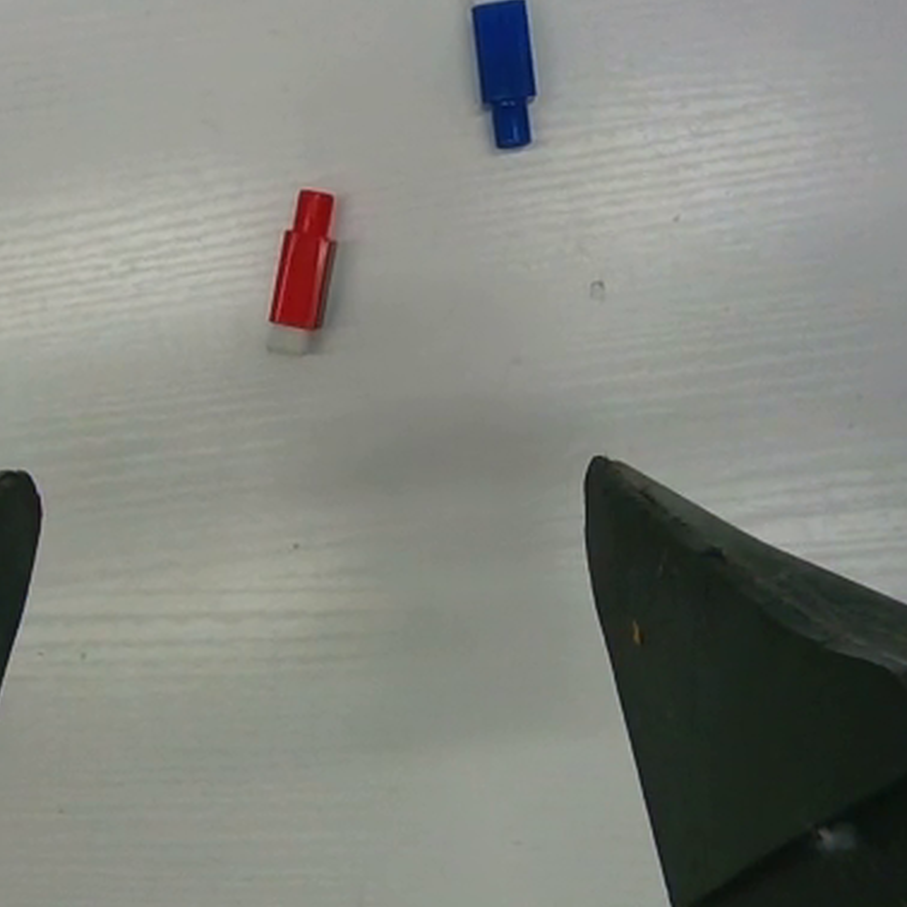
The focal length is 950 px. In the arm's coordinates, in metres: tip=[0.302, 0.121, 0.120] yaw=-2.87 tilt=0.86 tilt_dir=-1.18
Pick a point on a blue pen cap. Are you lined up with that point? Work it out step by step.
Blue pen cap: pixel (505, 41)
Spot straight below the gripper: (371, 432)
Offset right in the picture ≈ 0.035 m
Offset up in the picture ≈ 0.092 m
Picture right, in the arm's axes = (cos(yaw), sin(yaw)) = (cos(-2.87), sin(-2.87)) = (-0.963, -0.268)
Picture up, in the arm's axes = (-sin(yaw), cos(yaw)) = (0.268, -0.963)
Move = offset right × picture right + offset up × picture up = 0.035 × (-0.963, -0.268) + 0.092 × (0.268, -0.963) = (-0.009, -0.098) m
New position = tip + move = (0.302, 0.121) + (-0.009, -0.098) = (0.293, 0.023) m
Distance to move = √((-0.009)² + (-0.098)²) = 0.098 m
Lined up (within 0.02 m)? 0.098 ≥ 0.02, so no
